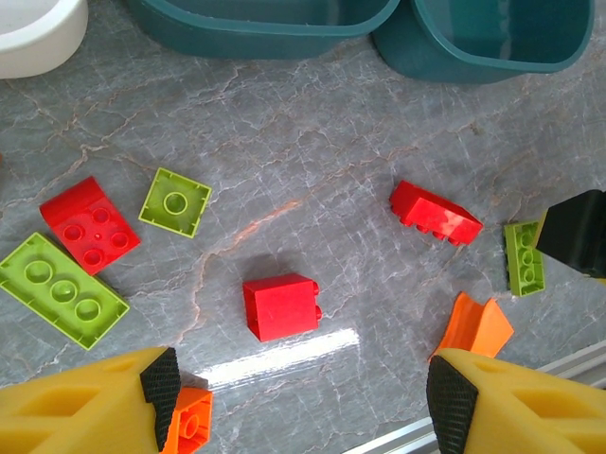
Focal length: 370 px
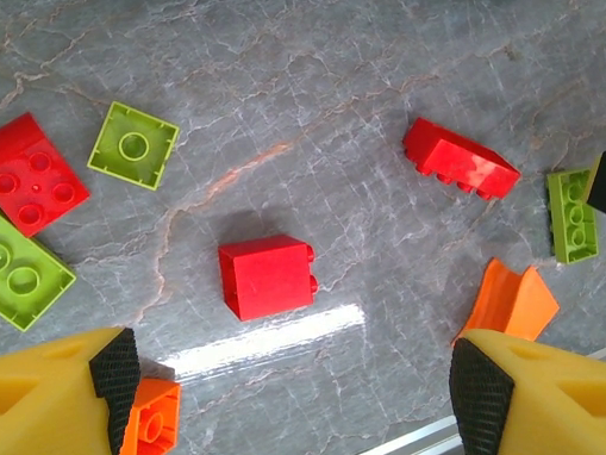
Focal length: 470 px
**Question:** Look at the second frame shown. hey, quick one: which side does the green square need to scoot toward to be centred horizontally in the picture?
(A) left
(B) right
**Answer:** (B) right

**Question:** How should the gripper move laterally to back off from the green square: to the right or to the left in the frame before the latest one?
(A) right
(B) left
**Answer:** (A) right

